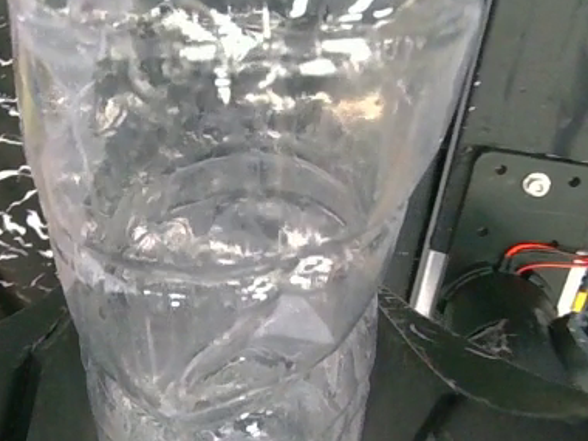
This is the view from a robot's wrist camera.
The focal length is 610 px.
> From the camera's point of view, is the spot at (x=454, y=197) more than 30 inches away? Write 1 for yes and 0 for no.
0
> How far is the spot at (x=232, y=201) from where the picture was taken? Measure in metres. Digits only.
0.087
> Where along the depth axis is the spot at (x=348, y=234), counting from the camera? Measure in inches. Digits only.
3.7
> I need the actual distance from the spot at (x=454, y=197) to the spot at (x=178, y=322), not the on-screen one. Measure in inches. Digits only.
11.9
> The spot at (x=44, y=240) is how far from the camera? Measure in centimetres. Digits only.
42.7
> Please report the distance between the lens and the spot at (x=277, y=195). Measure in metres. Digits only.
0.087
